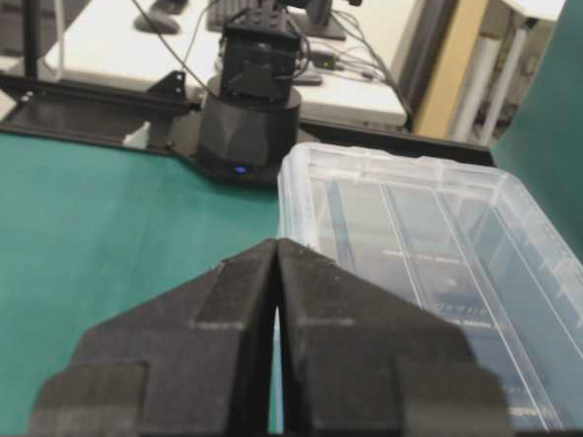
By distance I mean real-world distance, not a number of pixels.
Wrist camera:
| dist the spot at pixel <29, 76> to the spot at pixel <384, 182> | 0.634 m |
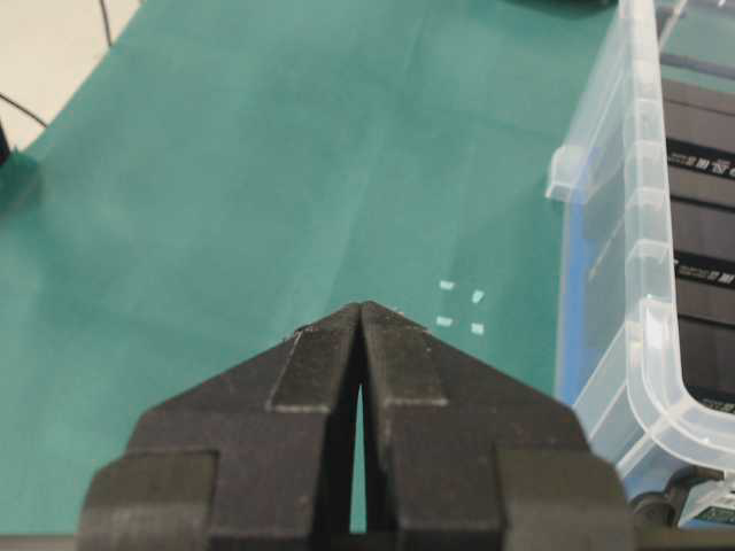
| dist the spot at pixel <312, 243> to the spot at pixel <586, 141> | 0.188 m |
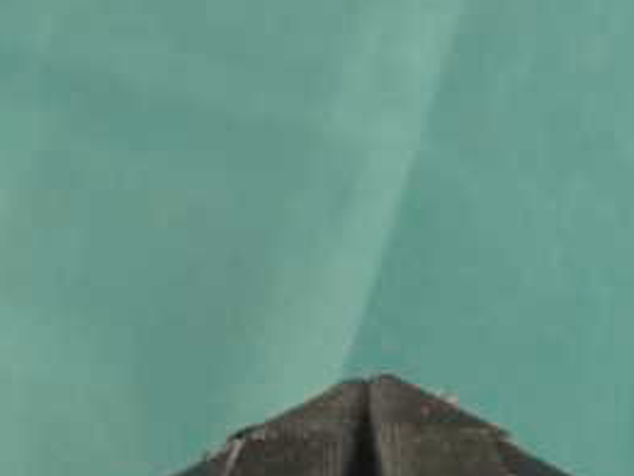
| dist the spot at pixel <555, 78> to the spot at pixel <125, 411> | 0.148 m |
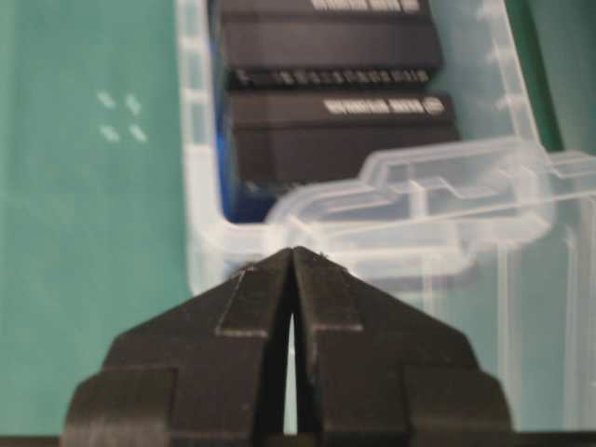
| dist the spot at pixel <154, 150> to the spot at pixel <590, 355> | 0.361 m |
